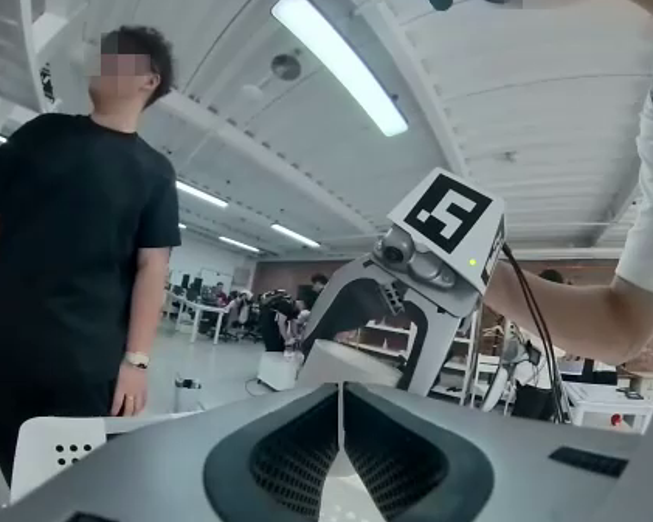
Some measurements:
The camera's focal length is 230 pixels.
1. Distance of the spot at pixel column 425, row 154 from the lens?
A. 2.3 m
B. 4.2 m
A
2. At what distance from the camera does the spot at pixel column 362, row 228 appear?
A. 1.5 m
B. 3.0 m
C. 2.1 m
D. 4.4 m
D
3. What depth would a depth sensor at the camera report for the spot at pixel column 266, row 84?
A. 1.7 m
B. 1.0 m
A
